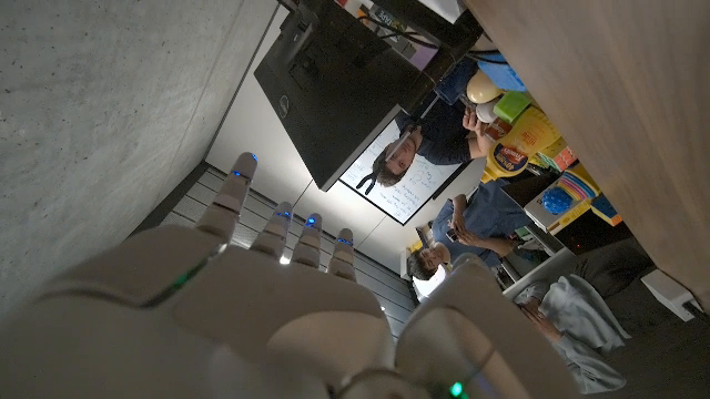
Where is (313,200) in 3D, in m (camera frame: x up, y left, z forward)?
(0.050, 0.364, 2.427)

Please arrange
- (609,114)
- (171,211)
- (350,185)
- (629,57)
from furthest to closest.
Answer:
(350,185) → (171,211) → (609,114) → (629,57)

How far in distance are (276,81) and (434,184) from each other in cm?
170.6

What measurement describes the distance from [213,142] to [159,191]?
0.768m

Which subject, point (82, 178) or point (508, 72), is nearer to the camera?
point (508, 72)

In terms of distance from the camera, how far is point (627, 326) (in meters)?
1.216

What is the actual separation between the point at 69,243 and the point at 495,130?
4.457ft

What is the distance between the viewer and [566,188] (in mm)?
591

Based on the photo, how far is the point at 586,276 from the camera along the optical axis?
135.7 cm

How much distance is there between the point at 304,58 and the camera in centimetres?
73.7

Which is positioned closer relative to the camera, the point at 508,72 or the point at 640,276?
the point at 508,72

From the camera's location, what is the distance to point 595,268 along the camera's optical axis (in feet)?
4.315

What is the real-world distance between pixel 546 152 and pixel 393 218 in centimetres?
178.3

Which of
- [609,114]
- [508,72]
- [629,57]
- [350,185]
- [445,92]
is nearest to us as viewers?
[629,57]

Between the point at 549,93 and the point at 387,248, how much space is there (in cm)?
251.8

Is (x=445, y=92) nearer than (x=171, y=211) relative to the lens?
Yes

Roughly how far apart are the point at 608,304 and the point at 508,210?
62.3 centimetres

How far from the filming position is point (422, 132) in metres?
1.332

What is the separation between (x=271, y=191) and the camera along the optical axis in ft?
7.748

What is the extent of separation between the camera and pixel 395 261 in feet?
9.484

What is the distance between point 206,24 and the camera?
2.903 feet

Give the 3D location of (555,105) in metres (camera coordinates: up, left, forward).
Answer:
(0.136, -0.303, 0.363)

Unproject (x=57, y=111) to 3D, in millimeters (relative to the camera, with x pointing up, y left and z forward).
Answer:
(172, 580, 487)
